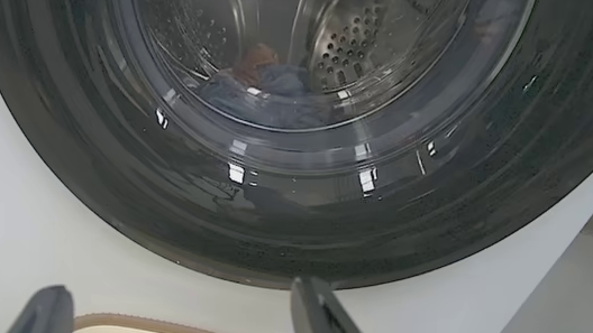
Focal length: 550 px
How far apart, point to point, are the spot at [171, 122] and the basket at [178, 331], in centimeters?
Around 20 cm, point to point.

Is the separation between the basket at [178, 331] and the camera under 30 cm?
nope

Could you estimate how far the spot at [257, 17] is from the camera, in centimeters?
42 cm, roughly.

